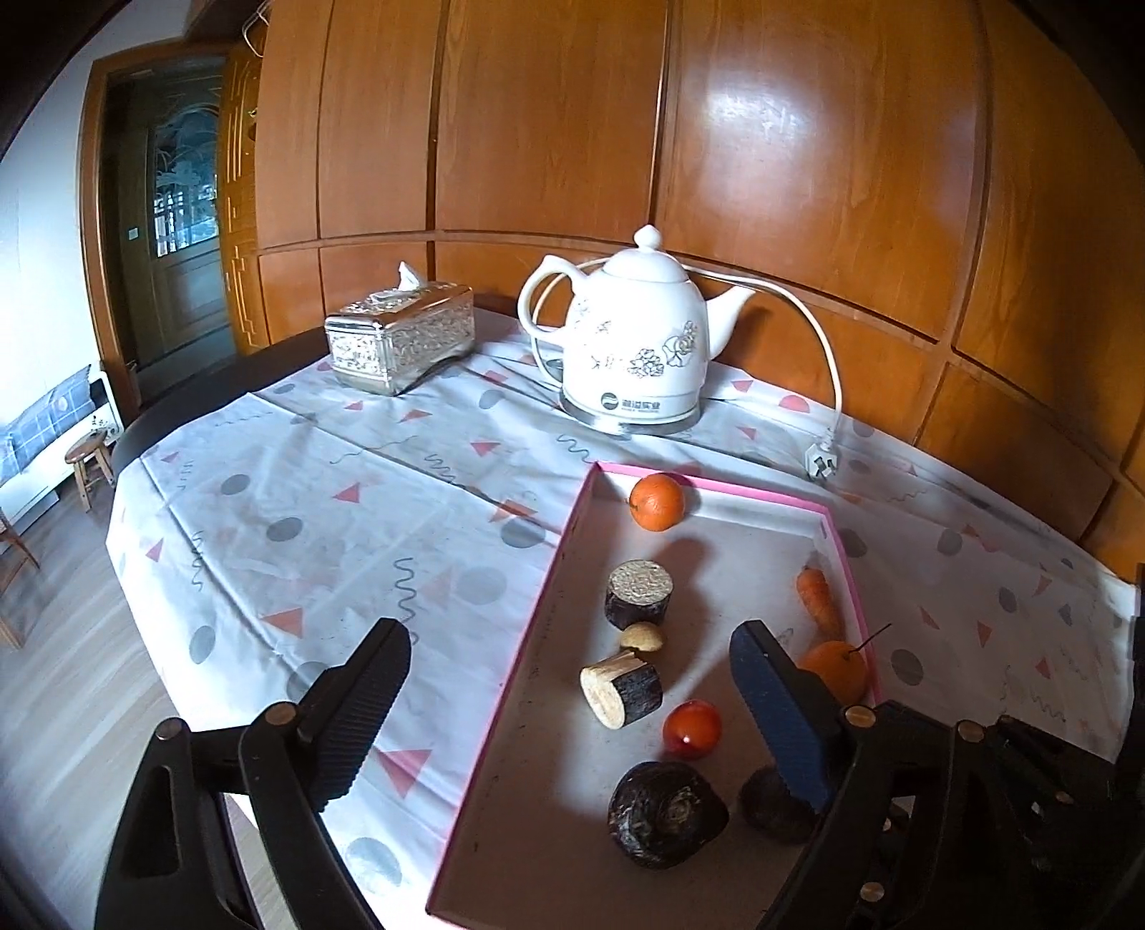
Q1. Of the silver tissue box located at 401,343 and the orange located at 658,502, which object has the smaller physical size?
[A] the orange [B] the silver tissue box
A1. [A] the orange

Q2. From the camera's view, to reach the silver tissue box located at 401,343, which way must the tomato located at 692,729 travel horizontally?
[A] right [B] left
A2. [B] left

Q3. To get to the carrot, what vertical direction in the photo does the dark round fruit located at 665,813 need to move in?
[A] up [B] down
A3. [A] up

Q4. In the photo, compared with the silver tissue box located at 401,343, is the small nut down or up?
[A] down [B] up
A4. [A] down

Q5. Left or right: which way does the silver tissue box located at 401,343 travel to reach the carrot in this shot?
[A] right [B] left
A5. [A] right

Q6. Horizontal direction for moving the silver tissue box located at 401,343 to the white kettle? (left/right)
[A] left [B] right
A6. [B] right

